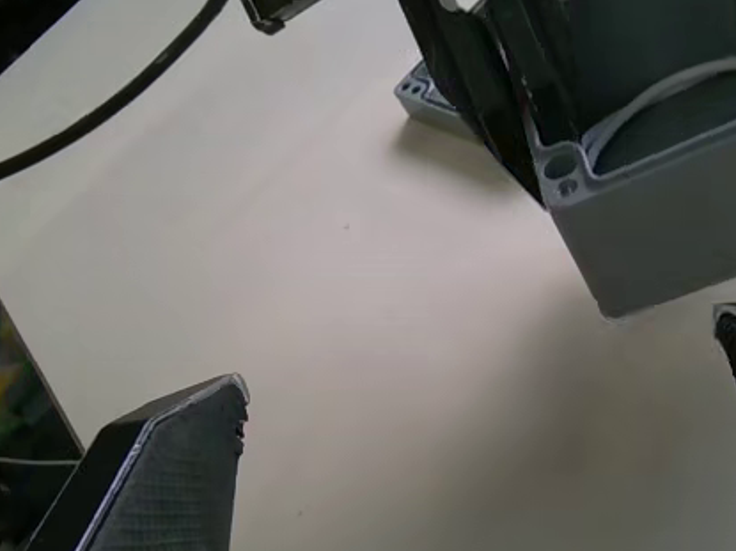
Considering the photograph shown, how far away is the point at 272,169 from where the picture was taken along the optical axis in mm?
340

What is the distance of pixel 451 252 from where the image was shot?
9.94 inches

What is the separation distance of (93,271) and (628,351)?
0.272m

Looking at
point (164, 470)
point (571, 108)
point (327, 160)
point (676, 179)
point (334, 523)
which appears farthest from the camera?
point (327, 160)

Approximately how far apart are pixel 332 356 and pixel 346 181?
0.299ft

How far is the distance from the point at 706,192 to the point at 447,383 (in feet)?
0.373

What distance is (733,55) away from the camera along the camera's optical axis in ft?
0.549

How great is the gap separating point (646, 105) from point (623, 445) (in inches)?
3.49

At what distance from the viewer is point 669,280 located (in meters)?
0.141

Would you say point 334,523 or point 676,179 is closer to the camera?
point 676,179

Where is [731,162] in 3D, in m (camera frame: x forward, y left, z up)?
(0.117, -0.063, 0.020)

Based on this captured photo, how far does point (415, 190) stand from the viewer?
28.3cm

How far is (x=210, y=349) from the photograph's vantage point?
0.285m

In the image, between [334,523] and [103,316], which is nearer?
[334,523]

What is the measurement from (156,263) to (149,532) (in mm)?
281

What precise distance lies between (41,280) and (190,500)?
334 millimetres

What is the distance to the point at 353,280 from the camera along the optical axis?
0.268 m

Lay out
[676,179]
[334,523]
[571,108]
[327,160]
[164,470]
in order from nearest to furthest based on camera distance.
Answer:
[164,470], [676,179], [571,108], [334,523], [327,160]

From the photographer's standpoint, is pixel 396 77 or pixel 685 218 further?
pixel 396 77

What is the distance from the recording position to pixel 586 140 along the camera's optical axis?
0.574ft

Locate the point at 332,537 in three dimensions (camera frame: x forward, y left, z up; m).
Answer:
(0.201, 0.010, -0.077)

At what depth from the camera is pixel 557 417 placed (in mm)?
193

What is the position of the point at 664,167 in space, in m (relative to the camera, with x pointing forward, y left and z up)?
(0.119, -0.052, 0.019)
